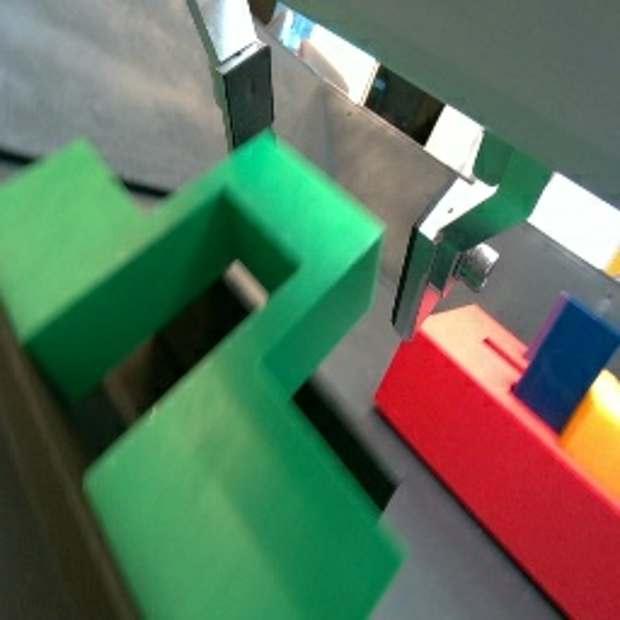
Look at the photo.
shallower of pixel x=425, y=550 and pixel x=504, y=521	pixel x=425, y=550
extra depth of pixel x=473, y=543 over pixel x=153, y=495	0.12 m
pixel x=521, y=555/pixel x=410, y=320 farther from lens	pixel x=521, y=555
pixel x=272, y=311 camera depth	0.11 m
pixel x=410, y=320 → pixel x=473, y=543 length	0.14 m
